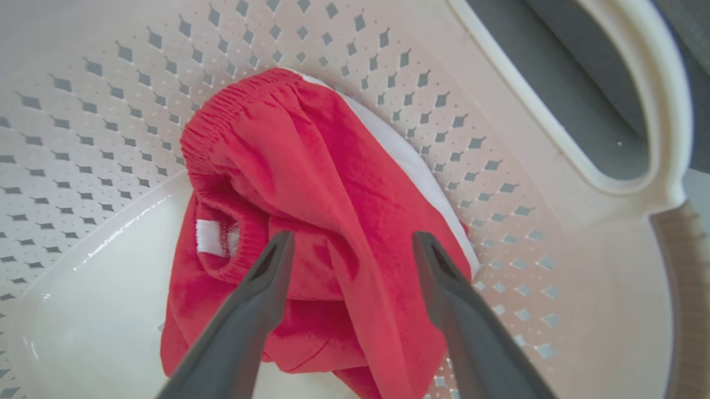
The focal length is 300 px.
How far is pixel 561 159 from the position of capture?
0.110 meters

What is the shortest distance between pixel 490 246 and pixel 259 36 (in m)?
0.157

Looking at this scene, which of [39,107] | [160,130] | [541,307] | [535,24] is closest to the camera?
[39,107]

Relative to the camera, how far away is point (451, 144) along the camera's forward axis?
0.467ft

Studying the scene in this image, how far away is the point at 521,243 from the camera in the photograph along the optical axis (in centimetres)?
14.2

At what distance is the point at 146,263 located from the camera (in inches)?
8.69

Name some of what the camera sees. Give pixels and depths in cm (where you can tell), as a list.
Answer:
- red garment (336, 188)
- handle (662, 95)
- white panel (409, 163)
- small white label (209, 238): 15.9 cm
- gathered waistband (231, 105)
- glossy basket floor (91, 328): 21.5 cm

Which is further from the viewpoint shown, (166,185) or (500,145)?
(166,185)

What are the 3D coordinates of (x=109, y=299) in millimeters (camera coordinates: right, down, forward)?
(-181, 74, 217)

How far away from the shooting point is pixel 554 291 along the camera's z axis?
0.437 feet

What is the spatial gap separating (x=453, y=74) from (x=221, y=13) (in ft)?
0.335

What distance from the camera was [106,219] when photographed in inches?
7.64

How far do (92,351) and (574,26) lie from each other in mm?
436

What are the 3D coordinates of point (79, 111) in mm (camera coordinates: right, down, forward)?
(-120, -38, 127)

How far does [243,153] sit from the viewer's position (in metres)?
0.131

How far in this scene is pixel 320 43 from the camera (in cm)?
14.4

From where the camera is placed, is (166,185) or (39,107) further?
(166,185)

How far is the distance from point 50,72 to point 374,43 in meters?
0.127
